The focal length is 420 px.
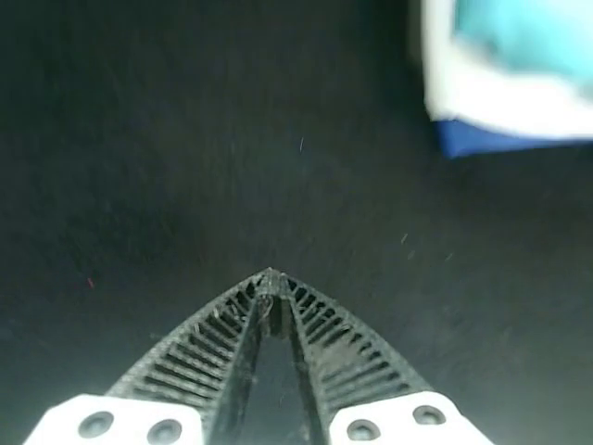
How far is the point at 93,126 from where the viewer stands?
0.770 ft

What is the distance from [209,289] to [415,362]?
11.4cm

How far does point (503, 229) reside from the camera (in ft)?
0.786

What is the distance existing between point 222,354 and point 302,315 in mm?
23

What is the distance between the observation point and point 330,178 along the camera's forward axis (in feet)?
0.784

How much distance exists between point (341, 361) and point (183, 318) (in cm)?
14.2

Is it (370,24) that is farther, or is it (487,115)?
(370,24)

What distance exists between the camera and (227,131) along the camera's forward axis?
0.791 ft

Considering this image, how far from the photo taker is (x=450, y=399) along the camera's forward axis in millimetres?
214

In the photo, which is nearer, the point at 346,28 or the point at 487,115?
the point at 487,115

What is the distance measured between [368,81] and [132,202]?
15.4 centimetres

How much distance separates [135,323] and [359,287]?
0.381 feet

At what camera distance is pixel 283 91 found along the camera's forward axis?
0.250 m

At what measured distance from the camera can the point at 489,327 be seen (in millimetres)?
225

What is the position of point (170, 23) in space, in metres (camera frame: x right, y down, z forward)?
(-0.086, -0.121, 0.256)

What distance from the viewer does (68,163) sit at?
0.749 feet

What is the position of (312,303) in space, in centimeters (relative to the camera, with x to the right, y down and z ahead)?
(0.0, 2.2, 11.4)

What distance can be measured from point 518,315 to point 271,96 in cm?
18.6

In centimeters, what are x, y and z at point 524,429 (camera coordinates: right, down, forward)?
(10.9, 10.6, 21.4)

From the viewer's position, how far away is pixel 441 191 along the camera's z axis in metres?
0.242
